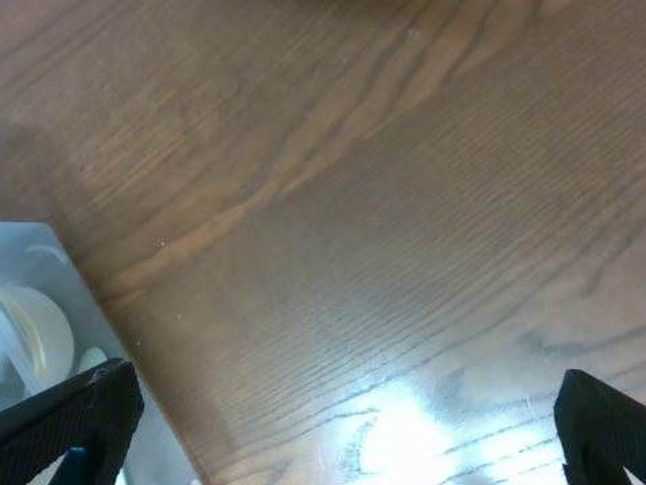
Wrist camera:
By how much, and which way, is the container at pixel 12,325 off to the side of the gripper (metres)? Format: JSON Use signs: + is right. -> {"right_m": -0.21}
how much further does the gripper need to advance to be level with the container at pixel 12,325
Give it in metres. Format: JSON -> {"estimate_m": 0.16}
